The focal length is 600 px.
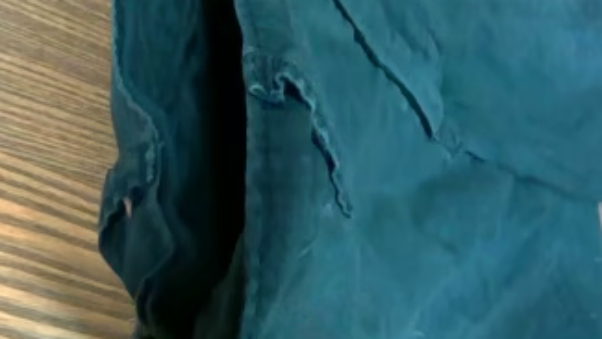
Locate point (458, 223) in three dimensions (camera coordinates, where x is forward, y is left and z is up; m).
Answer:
(0.335, -0.081, -0.028)

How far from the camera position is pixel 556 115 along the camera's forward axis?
1.195 feet

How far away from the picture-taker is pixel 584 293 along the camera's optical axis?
429mm

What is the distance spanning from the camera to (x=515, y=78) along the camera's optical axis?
337mm

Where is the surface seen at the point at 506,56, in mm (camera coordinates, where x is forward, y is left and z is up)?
(330, -104, 59)

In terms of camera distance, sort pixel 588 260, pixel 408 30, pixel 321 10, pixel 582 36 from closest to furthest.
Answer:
pixel 321 10, pixel 408 30, pixel 582 36, pixel 588 260

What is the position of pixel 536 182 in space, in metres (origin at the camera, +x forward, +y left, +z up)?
(0.373, -0.133, -0.007)

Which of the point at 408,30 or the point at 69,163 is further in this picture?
the point at 408,30

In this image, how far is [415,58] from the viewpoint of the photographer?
29.4cm

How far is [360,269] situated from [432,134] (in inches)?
3.01

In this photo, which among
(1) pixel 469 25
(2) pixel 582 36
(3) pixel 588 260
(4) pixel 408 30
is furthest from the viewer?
(3) pixel 588 260

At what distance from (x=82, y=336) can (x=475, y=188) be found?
0.712 feet

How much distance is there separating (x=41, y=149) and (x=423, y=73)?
0.593ft

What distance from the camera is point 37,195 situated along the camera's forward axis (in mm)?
208

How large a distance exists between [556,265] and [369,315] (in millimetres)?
165

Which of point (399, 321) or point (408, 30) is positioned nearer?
point (408, 30)

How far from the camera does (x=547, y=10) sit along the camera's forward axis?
0.342 metres

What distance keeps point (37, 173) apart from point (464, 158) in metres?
0.218

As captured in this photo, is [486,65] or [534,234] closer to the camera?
[486,65]

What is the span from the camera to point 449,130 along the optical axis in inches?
12.56

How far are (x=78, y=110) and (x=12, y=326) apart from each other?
8.4 centimetres

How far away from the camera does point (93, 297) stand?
228 millimetres

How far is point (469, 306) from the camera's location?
1.170 feet
